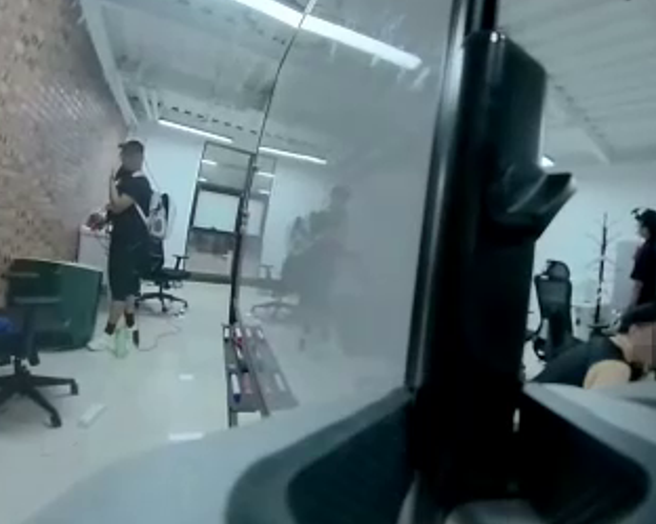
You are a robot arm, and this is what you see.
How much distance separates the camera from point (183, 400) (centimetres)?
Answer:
176.1 cm
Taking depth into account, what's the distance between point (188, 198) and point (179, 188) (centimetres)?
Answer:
17.7 cm
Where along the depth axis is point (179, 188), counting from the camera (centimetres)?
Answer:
432.6 cm
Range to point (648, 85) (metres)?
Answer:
1.331 m
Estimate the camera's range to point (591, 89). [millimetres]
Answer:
1710 mm
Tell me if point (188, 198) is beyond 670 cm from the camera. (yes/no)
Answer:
no
